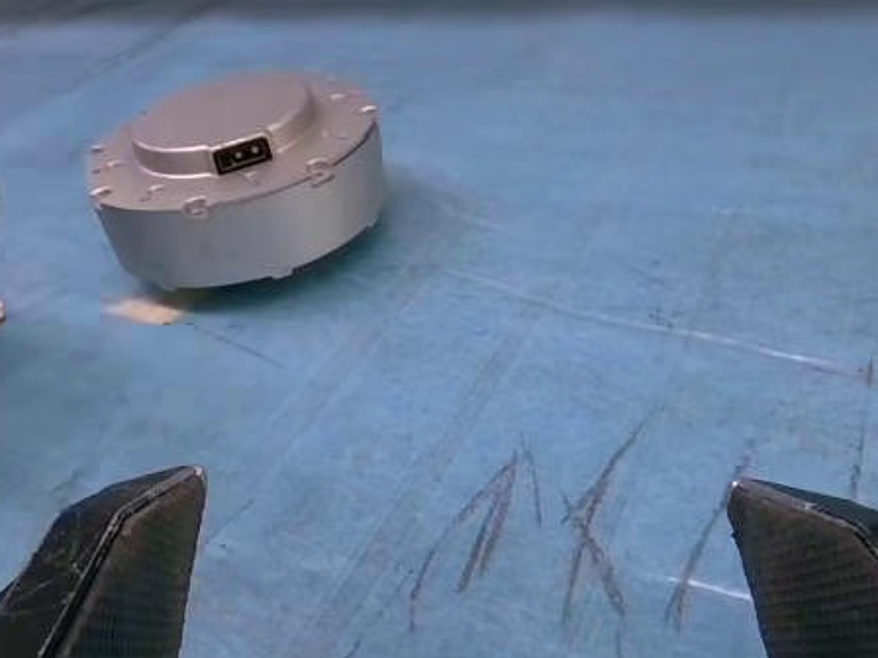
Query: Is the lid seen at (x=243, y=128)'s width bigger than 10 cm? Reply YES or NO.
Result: NO.
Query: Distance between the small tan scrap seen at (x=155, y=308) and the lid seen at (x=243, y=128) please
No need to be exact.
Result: 6 cm.
